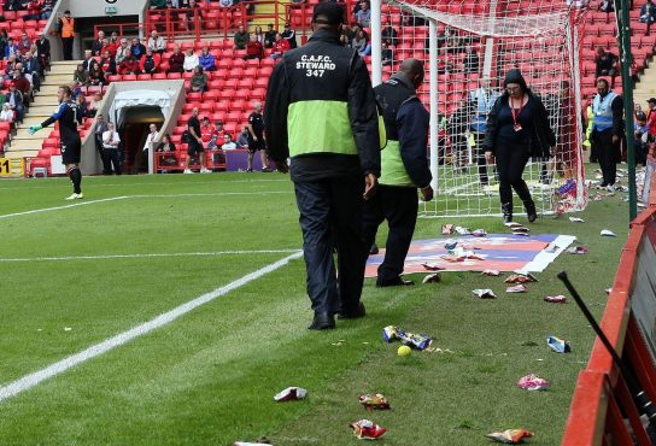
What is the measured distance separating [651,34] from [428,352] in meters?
33.6

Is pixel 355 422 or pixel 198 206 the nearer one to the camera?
pixel 355 422

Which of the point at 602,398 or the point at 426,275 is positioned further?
the point at 426,275

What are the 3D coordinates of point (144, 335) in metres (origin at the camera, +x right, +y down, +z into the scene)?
(-1.20, 0.74, 9.04)

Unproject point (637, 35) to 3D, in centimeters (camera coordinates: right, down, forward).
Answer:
(880, -533, 4028)

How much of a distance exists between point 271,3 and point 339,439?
128ft

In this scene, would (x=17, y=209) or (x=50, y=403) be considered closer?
(x=50, y=403)

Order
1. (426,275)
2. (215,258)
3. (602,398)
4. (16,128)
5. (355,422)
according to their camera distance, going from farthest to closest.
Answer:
1. (16,128)
2. (215,258)
3. (426,275)
4. (355,422)
5. (602,398)

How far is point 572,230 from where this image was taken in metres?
16.1

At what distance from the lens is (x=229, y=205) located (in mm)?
22372

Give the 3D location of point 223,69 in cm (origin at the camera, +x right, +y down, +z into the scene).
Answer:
(-323, -475, 4322)

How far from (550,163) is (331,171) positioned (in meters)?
15.5

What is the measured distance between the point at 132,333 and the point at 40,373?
1.43m

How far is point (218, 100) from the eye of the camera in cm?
4170

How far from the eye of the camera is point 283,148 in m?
9.24

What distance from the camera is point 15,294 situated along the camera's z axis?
11.6 meters

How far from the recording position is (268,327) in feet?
30.4

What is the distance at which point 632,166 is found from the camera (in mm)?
14647

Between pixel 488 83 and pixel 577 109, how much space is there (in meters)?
4.59

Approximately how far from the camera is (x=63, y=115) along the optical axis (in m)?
25.9

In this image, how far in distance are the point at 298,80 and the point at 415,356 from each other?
212 cm

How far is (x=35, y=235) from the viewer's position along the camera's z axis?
17535 mm

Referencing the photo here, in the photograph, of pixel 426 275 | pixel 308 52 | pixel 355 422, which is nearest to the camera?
pixel 355 422
